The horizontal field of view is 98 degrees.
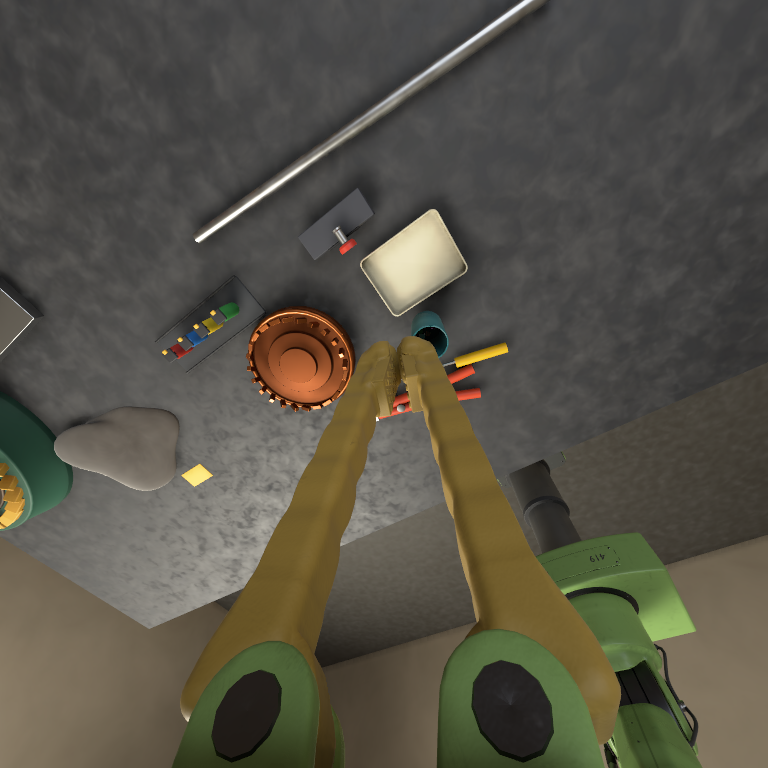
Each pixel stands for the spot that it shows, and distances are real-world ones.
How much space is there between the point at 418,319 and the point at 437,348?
2.67 inches

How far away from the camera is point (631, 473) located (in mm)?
1854

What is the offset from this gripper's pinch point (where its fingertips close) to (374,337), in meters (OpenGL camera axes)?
(-0.029, 0.091, -0.551)

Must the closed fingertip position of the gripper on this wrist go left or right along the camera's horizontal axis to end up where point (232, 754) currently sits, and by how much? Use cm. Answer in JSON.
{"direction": "left", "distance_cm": 2.7}

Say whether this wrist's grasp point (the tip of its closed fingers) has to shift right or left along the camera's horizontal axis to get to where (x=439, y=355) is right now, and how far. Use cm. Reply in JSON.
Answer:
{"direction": "right", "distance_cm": 9.5}

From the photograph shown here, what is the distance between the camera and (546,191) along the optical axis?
584 mm

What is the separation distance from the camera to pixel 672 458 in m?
1.79

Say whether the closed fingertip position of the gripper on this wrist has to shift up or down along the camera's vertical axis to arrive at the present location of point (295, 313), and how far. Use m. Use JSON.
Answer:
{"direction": "up", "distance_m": 0.133}

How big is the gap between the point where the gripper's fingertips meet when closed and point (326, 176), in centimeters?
56.4

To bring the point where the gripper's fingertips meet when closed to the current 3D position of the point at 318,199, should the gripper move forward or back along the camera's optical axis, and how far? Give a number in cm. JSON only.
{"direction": "forward", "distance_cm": 43.8}

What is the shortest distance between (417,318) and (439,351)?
0.09 metres

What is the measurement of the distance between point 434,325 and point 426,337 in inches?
4.57

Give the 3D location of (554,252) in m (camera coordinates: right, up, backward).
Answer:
(0.322, 0.248, -0.627)

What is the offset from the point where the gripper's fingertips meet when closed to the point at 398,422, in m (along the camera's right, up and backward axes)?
(0.028, -0.105, -0.646)

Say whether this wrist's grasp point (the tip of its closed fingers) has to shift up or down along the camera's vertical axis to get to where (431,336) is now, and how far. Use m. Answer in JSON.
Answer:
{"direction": "up", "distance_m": 0.090}

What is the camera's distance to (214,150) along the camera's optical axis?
586 mm

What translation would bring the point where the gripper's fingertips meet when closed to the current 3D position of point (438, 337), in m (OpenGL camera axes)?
(0.105, 0.086, -0.516)

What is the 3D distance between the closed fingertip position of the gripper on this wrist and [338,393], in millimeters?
566

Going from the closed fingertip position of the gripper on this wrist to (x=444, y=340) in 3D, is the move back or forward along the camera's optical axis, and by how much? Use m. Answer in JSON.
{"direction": "forward", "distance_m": 0.464}

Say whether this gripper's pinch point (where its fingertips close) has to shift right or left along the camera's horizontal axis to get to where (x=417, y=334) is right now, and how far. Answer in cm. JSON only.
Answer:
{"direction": "right", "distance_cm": 6.3}
